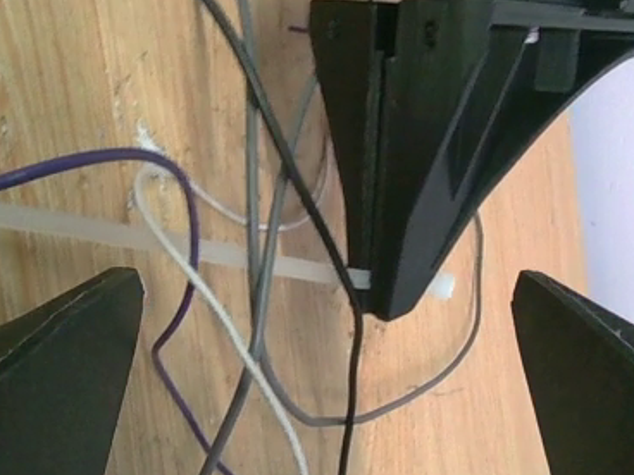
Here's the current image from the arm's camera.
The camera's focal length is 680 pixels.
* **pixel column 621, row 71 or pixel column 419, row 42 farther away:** pixel column 621, row 71
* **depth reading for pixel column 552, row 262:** 0.485 m
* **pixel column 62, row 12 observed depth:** 0.160 m
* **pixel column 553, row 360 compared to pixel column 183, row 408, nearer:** pixel column 553, row 360
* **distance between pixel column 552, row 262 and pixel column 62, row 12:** 0.405 m
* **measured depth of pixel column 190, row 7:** 0.194 m
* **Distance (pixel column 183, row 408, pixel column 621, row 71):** 0.507 m
